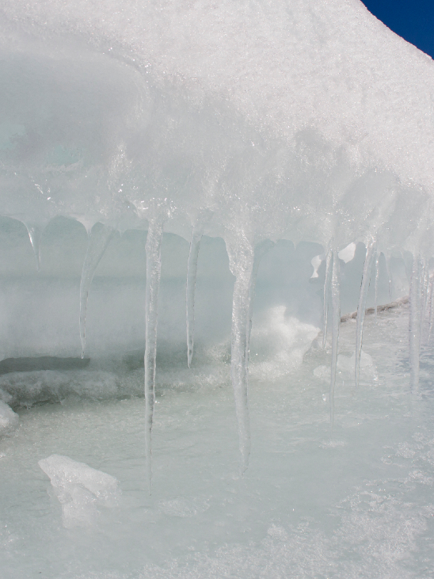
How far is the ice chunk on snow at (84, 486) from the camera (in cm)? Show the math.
Edge pixels: (55, 454), (85, 525)
Real size: about 17.3 cm
Size in the image = sqrt((85 - 55)^2 + (525 - 454)^2) = 77 px
Focal length: about 530 px
Depth = focal length * real size / size in the image = 530 * 17.3 / 77 = 119.1 cm
